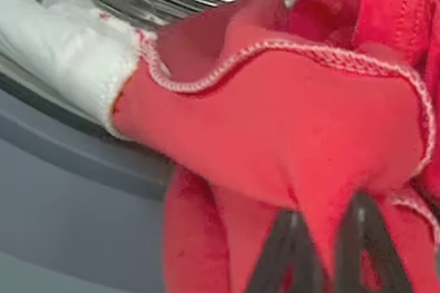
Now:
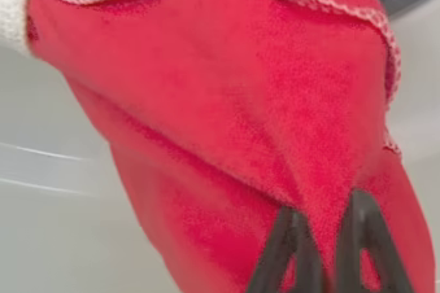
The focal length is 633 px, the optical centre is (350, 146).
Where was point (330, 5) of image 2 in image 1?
moved
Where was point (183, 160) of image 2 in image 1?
moved
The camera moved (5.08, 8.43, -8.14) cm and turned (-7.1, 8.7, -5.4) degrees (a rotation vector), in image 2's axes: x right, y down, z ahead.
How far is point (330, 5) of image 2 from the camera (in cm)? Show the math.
In image 1: it moved, so can't triangulate
Estimated depth ≈ 13.6 cm
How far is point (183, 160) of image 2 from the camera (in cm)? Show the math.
In image 1: it moved, so can't triangulate
Estimated depth ≈ 13.3 cm
